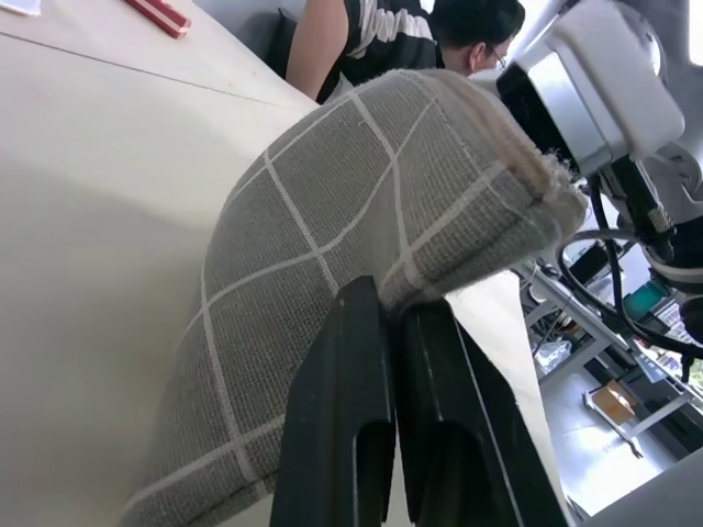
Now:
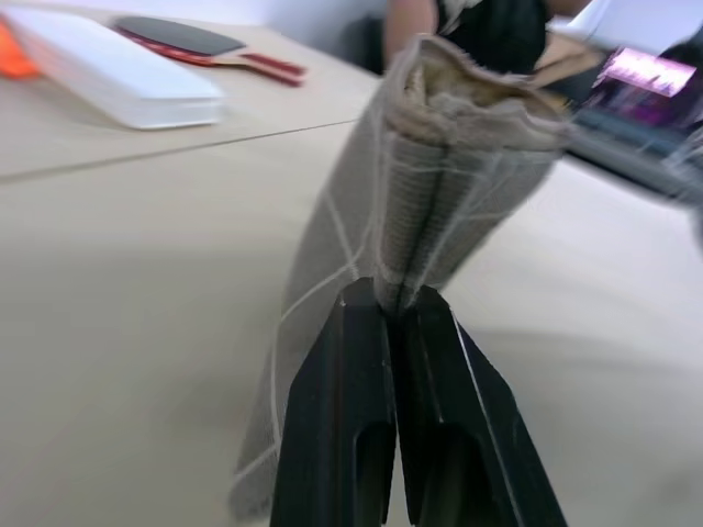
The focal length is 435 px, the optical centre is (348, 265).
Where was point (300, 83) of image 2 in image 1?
[179, 35]
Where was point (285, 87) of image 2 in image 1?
[158, 30]
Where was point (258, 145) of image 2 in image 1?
[92, 67]
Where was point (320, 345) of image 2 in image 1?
on the gripper
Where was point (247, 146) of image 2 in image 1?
[75, 62]
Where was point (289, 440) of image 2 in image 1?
on the gripper
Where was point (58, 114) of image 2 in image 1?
out of view
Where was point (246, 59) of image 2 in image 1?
out of view
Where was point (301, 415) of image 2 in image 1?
on the gripper
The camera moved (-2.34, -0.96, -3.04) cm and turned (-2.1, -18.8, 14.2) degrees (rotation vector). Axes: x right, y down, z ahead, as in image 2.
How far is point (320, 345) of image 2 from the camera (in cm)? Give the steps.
In image 1: it moves with the camera, so can't triangulate
Estimated depth: about 6.8 cm
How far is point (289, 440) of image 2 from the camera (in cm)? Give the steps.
In image 1: it moves with the camera, so can't triangulate
Estimated depth: about 5.9 cm
